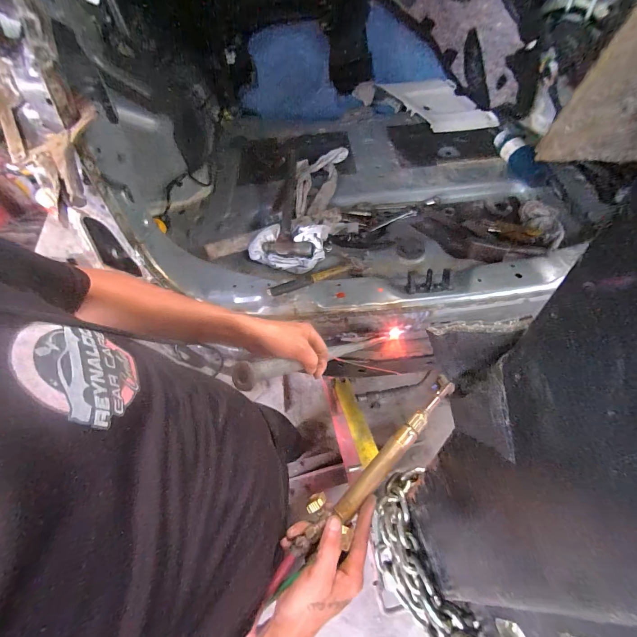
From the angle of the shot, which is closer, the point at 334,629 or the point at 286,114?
the point at 334,629

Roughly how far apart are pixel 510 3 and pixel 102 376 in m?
1.674

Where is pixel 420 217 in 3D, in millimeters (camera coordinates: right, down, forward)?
(310, -306, 927)

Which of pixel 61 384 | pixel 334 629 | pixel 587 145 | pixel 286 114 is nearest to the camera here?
pixel 587 145

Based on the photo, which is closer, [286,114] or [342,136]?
[342,136]

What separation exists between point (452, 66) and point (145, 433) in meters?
1.531

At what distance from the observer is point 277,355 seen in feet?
1.414

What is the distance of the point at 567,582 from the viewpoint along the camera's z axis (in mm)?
201

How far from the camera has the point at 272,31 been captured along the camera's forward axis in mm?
1255

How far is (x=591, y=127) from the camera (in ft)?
0.355

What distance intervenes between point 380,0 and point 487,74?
18.87 inches

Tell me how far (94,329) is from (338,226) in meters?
0.735

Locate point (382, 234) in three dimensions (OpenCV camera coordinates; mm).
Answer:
(177, -233, 840)

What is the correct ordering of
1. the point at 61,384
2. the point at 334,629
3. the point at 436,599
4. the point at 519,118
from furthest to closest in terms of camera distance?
the point at 519,118 > the point at 334,629 > the point at 436,599 > the point at 61,384

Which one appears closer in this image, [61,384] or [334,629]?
[61,384]

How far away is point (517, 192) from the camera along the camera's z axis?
0.940m

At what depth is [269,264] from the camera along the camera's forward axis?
781mm

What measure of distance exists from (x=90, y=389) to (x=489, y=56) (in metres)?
1.576

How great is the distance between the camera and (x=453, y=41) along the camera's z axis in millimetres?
1160

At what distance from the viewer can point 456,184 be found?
954mm

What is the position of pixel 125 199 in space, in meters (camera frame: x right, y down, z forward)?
(-0.364, -0.225, 0.576)

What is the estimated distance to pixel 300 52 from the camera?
49.94 inches

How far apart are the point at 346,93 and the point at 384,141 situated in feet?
1.299
